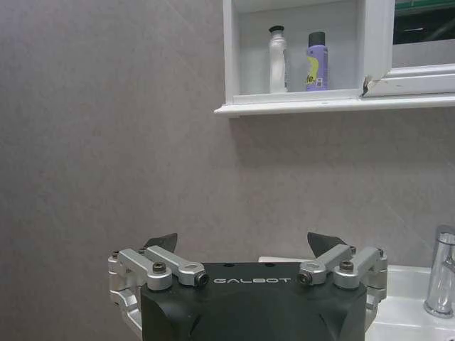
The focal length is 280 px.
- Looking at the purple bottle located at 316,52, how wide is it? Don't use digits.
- Four centimetres
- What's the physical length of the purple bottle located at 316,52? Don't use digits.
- Twelve centimetres
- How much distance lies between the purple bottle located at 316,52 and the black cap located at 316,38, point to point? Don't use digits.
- Three centimetres
